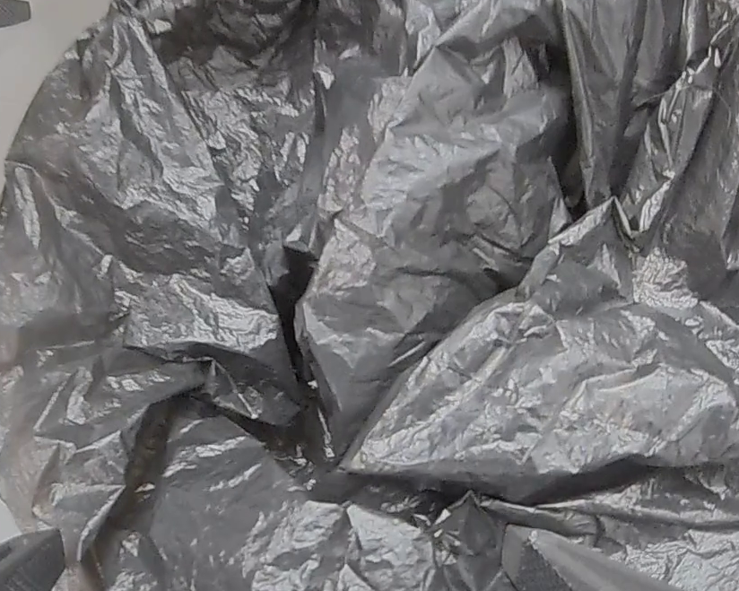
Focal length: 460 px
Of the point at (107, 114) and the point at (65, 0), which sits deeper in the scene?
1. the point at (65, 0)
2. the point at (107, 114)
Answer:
1. the point at (65, 0)
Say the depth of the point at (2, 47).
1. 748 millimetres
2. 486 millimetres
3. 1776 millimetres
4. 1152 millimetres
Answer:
2. 486 millimetres
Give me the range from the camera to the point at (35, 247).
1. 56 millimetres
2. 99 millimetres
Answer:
2. 99 millimetres
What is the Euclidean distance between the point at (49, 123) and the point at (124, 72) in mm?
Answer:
25 millimetres
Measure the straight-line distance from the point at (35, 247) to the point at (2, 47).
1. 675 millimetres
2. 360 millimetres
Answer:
1. 675 millimetres
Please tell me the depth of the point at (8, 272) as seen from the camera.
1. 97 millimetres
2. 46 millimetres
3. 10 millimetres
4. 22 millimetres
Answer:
1. 97 millimetres
